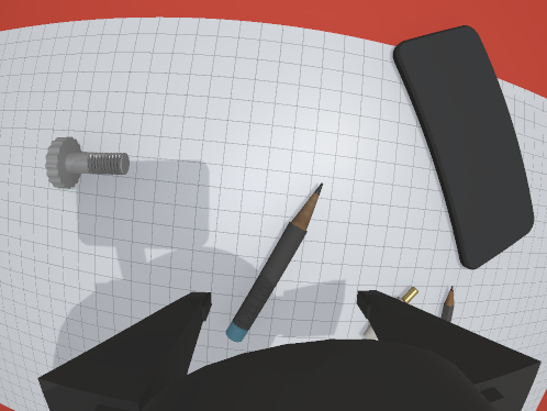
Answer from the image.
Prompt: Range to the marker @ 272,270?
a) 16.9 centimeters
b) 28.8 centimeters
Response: a)

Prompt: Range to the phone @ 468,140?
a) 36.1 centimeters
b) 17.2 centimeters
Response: b)

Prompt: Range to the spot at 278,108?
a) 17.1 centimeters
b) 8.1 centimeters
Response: a)

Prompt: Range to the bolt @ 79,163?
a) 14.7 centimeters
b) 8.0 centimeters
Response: a)

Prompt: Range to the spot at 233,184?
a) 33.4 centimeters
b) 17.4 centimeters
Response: b)

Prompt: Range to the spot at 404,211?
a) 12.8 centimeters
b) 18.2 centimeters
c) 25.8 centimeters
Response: b)

